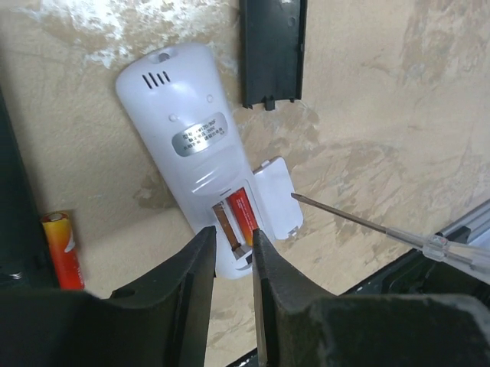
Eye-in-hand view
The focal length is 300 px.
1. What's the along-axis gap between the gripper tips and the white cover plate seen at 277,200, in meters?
0.046
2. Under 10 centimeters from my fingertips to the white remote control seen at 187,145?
Yes
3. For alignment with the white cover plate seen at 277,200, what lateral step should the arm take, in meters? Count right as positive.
0.027
